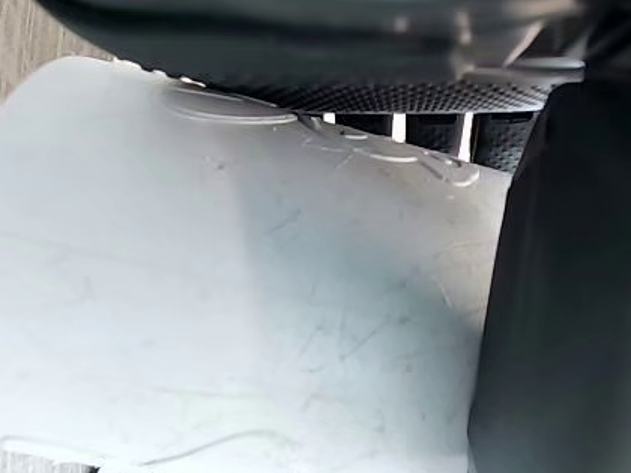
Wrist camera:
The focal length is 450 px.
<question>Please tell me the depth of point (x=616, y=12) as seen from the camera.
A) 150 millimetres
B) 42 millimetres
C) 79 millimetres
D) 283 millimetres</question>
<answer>B</answer>
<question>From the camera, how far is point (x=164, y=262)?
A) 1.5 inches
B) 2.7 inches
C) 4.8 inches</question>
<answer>B</answer>
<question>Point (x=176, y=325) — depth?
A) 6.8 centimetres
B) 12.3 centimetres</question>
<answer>A</answer>
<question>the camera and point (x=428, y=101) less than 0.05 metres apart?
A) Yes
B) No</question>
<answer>B</answer>
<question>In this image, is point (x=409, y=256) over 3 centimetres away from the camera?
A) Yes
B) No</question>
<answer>A</answer>
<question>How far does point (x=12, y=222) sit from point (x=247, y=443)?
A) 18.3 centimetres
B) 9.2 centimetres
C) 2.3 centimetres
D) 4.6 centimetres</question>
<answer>D</answer>
